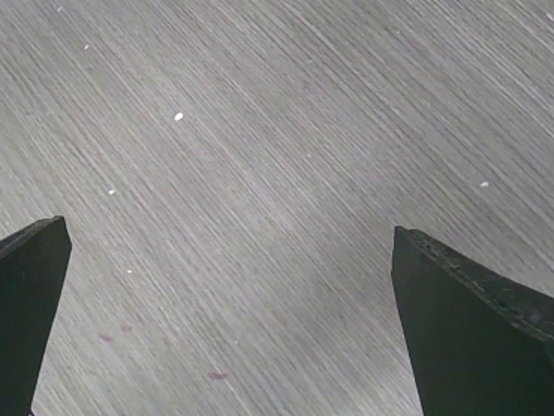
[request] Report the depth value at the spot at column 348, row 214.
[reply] Somewhere near 32.0 centimeters.
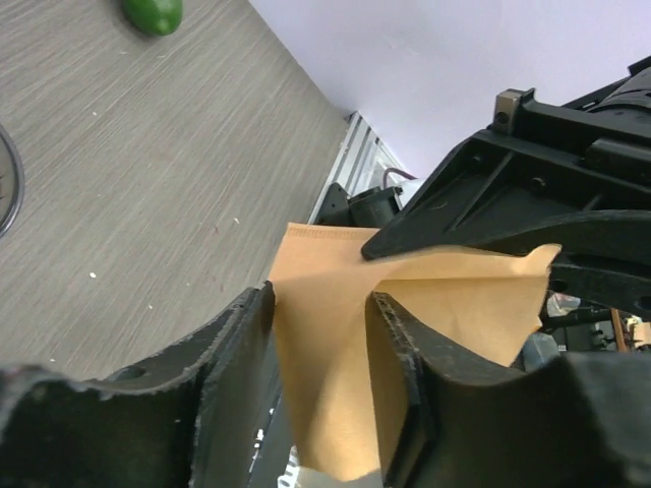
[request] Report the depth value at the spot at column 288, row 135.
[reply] Somewhere near 63.5 centimeters.
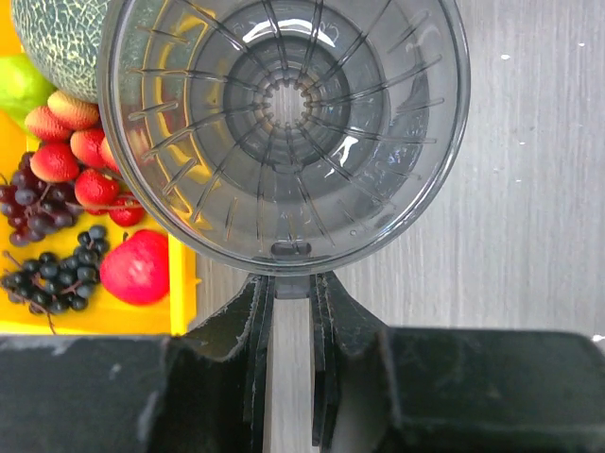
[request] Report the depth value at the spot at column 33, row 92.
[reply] Somewhere near 37.0 centimeters.
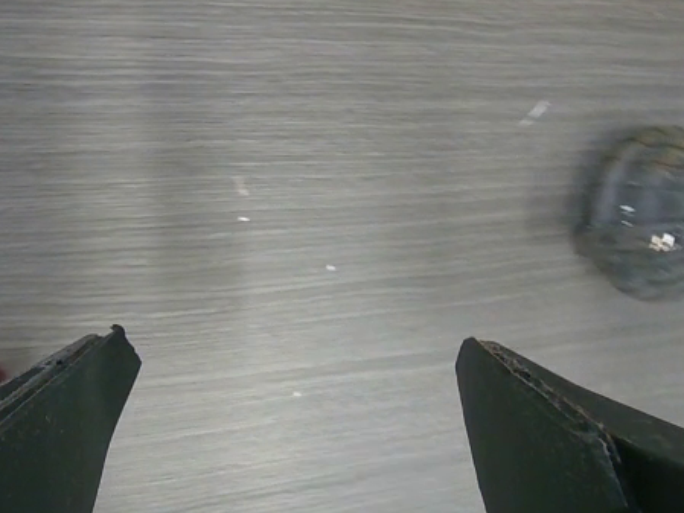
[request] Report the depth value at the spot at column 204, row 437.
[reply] Somewhere near 31.7 centimeters.
